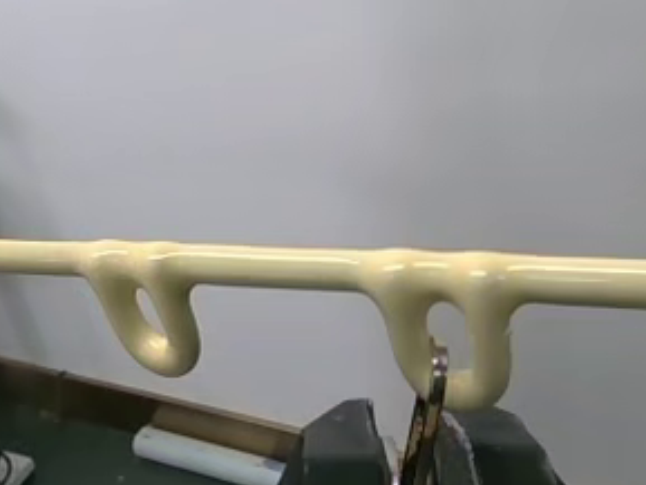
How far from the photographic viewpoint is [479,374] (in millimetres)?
97

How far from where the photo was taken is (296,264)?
105 mm

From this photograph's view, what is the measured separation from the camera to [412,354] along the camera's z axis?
10.0cm

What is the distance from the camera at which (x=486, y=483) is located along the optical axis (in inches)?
2.97

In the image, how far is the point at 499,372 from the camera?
0.096m
